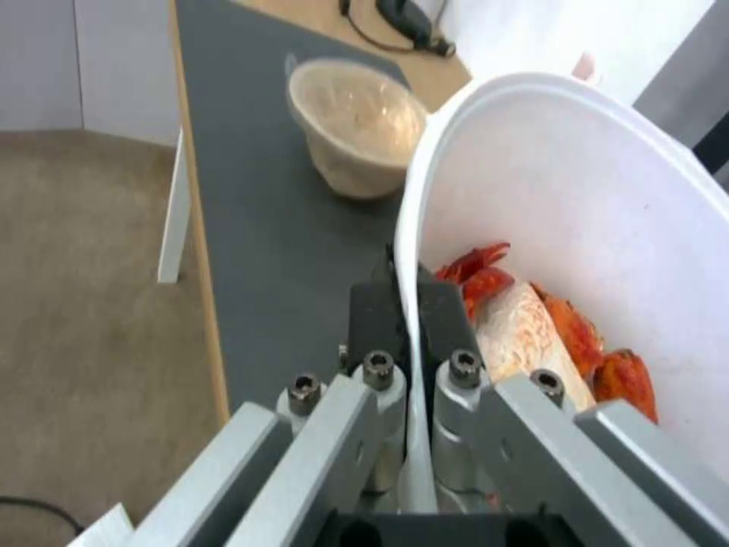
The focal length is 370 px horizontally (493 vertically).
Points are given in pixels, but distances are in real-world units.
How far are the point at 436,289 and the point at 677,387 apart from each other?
173 millimetres

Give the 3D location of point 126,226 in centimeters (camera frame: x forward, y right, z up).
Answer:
(118.3, -77.3, 11.5)

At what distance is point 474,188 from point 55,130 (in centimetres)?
157.7

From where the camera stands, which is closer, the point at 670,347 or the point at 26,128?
the point at 670,347

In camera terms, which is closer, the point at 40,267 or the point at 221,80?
the point at 221,80

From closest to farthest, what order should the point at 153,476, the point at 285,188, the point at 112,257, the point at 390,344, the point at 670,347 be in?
1. the point at 390,344
2. the point at 670,347
3. the point at 285,188
4. the point at 153,476
5. the point at 112,257

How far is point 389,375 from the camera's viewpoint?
0.091 m

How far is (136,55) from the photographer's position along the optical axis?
4.027 feet

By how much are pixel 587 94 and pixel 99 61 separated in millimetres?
1480

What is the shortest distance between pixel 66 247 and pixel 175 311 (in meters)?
0.332

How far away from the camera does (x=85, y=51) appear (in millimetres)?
1165

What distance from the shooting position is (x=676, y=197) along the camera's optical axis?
188 millimetres

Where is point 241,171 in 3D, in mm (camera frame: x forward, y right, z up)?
(423, -142, 88)

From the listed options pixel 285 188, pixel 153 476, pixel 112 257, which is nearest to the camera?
pixel 285 188

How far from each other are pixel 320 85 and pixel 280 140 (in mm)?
75

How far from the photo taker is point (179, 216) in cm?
96.6

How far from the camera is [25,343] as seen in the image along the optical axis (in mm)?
910

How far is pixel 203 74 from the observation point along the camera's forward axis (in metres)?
0.471

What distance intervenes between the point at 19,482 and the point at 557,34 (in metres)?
1.335

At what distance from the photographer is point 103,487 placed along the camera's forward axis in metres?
0.844

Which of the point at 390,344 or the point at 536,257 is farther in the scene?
the point at 536,257

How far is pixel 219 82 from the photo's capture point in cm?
48.1

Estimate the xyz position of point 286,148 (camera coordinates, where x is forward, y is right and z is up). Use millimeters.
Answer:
(474, -101, 121)
